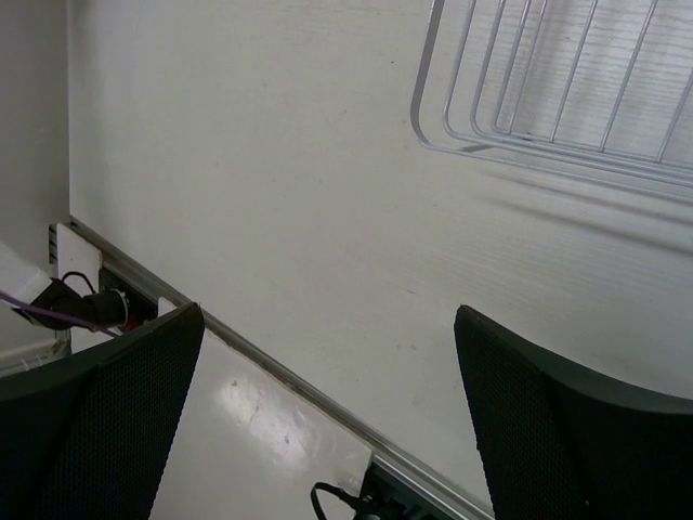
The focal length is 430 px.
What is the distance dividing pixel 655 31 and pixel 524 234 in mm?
146

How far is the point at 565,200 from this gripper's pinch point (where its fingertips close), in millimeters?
230

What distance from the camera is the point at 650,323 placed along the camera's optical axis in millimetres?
280

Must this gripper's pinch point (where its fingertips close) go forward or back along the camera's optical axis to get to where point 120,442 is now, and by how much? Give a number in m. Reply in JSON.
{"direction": "back", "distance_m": 0.054}

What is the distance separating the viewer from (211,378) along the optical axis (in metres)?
0.599

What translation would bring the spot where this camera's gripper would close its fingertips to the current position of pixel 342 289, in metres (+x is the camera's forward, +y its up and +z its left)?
(0.287, -0.007, -0.002)

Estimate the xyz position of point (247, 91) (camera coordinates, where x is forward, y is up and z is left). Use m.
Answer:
(0.478, 0.198, 0.113)

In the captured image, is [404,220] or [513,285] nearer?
[513,285]

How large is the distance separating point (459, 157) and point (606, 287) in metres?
0.145

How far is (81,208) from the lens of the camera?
79.8cm

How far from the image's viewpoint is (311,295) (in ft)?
1.524

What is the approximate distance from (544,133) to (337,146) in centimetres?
18.9

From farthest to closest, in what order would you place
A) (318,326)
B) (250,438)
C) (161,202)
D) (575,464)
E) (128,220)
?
(128,220) → (161,202) → (250,438) → (318,326) → (575,464)

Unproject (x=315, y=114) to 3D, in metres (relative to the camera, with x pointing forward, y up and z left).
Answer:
(0.425, 0.153, 0.031)

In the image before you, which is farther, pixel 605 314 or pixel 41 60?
pixel 41 60

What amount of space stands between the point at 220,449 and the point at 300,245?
350mm

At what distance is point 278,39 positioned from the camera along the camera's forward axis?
17.29 inches

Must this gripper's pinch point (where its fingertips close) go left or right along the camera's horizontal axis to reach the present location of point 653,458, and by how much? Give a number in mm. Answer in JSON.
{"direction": "right", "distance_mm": 46}

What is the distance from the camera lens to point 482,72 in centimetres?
31.6

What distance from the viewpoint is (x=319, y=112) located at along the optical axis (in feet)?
1.380

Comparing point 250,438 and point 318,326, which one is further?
point 250,438

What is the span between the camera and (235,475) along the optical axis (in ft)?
1.962

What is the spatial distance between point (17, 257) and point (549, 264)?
0.676 m

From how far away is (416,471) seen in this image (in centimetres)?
41.5

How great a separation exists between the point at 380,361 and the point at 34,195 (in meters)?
0.819

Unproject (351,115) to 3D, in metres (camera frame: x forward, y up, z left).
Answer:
(0.399, 0.142, -0.004)

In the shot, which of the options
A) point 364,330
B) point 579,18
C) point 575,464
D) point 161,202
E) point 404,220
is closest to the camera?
point 575,464
